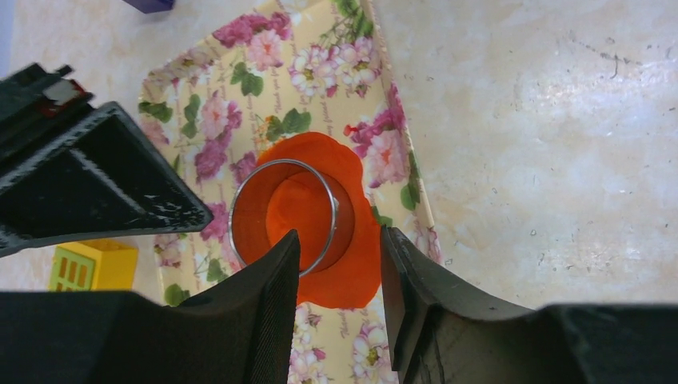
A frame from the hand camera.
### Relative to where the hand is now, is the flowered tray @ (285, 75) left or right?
left

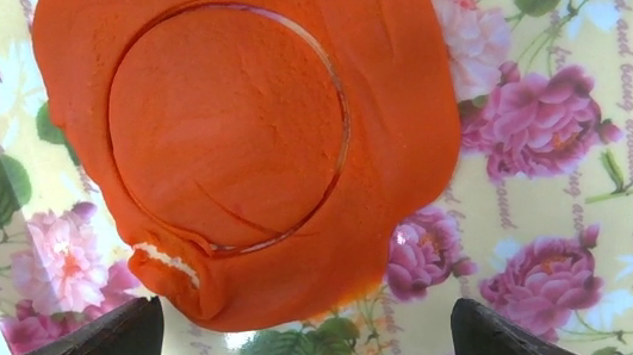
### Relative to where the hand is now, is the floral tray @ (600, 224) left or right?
right

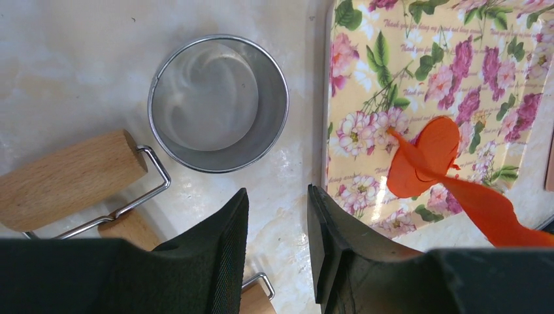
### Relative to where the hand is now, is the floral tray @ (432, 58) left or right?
right

